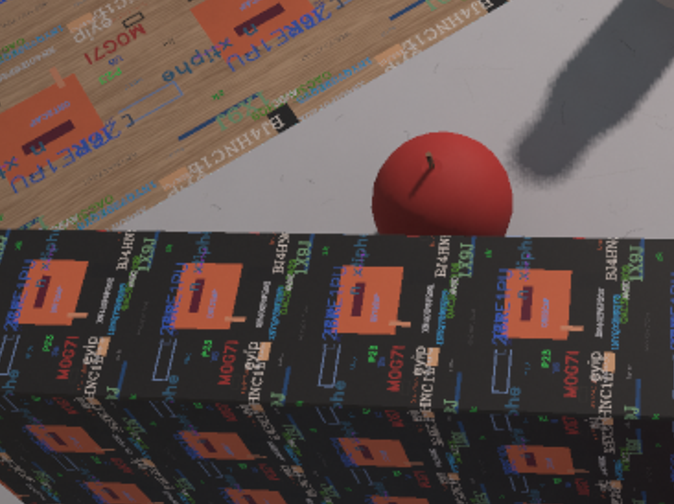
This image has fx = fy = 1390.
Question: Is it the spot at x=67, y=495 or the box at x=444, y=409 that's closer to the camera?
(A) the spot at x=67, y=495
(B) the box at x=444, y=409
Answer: (B)

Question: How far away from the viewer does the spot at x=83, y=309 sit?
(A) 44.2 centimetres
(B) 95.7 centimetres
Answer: (A)

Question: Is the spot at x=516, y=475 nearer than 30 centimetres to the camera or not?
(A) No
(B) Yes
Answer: (A)

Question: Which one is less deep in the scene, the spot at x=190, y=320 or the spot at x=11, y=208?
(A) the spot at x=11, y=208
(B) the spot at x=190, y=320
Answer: (B)

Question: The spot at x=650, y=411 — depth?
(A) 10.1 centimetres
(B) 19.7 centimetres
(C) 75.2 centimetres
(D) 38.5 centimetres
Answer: (D)

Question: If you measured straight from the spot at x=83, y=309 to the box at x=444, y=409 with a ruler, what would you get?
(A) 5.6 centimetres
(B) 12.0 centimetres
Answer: (B)

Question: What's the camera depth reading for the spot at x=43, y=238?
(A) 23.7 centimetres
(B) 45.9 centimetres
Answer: (B)

